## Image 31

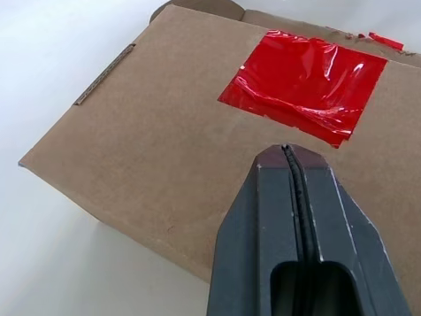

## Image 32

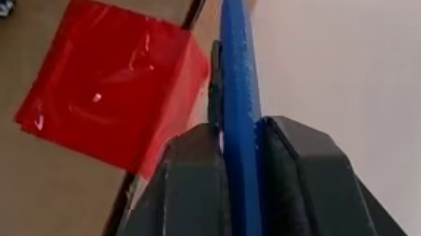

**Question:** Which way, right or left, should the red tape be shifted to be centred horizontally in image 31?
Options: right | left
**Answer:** left

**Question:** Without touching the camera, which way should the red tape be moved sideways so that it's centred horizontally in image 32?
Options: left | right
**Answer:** right

